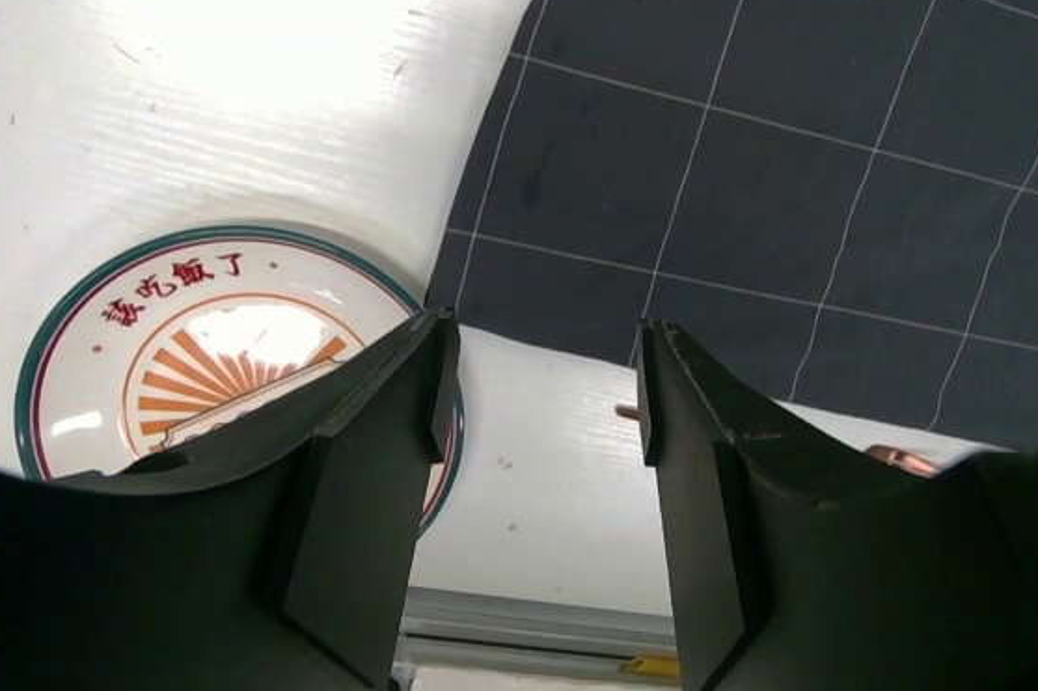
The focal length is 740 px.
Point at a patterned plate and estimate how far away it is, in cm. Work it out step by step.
Pixel: (163, 338)
Edges: (15, 418), (348, 251)
Apparent size = √((348 - 15)² + (418 - 251)²) = 373 px
Physical size ≈ 16.9 cm
Depth = focal length × physical size / apparent size = 740 × 16.9 / 373 = 33.5 cm
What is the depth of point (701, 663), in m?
0.090
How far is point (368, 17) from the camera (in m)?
0.328
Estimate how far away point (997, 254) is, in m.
0.414
